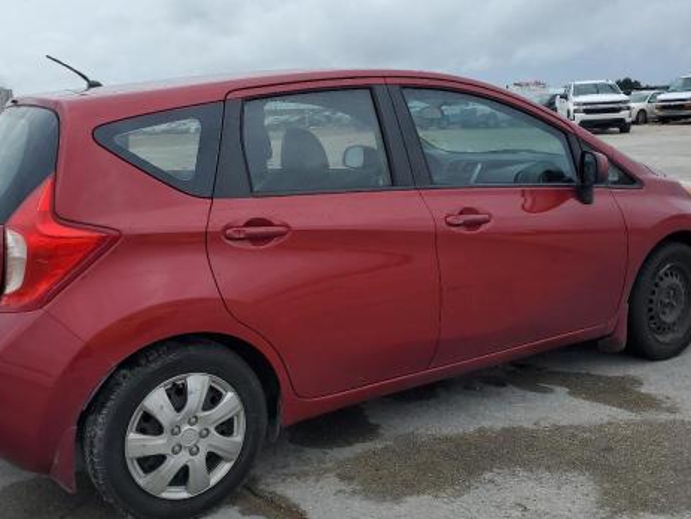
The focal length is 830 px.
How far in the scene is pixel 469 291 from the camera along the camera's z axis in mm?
3611

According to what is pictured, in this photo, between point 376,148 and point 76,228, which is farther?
point 376,148

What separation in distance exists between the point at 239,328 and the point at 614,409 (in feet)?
6.49

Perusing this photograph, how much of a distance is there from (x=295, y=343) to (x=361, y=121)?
3.25ft

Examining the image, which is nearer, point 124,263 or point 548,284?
point 124,263

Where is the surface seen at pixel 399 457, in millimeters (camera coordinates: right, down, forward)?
(230, 837, 3516)

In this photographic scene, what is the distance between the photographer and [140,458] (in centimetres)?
291

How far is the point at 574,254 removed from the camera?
13.1 feet

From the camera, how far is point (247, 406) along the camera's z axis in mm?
3091

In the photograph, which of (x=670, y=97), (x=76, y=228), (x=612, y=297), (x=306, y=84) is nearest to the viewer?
(x=76, y=228)

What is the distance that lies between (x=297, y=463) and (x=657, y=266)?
2.24 meters

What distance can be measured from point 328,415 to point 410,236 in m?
1.11

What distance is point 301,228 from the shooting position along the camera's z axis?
3.12 meters

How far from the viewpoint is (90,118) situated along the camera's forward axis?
9.55 ft

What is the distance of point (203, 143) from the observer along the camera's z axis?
3061 mm

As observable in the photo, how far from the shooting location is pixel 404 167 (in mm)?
3494

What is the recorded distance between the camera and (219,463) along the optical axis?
3.09m

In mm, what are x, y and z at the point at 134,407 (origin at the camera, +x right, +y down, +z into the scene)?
(-730, 513, 2844)

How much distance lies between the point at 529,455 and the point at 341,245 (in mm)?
1207

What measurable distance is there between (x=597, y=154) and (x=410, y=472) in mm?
1827

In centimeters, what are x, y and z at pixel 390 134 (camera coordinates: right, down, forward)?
(19, -53, 351)

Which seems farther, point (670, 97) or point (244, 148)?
point (670, 97)

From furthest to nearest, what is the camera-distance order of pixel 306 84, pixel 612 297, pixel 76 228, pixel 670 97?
pixel 670 97
pixel 612 297
pixel 306 84
pixel 76 228
